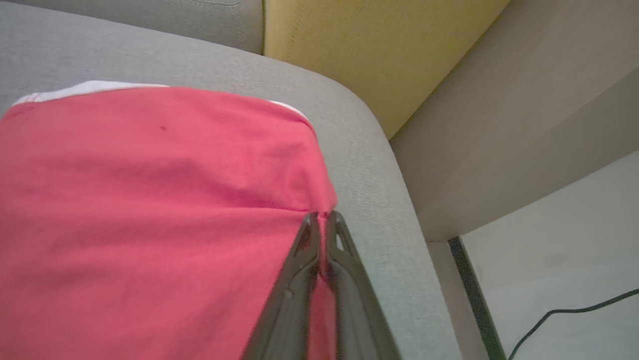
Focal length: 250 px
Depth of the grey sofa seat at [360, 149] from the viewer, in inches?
approximately 9.8 inches
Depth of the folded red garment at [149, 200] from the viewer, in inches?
approximately 5.2 inches
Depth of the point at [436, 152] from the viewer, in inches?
approximately 19.1 inches
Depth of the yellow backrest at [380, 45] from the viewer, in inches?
approximately 13.8 inches
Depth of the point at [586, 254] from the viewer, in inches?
approximately 16.8 inches
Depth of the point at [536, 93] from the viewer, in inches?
approximately 12.7 inches
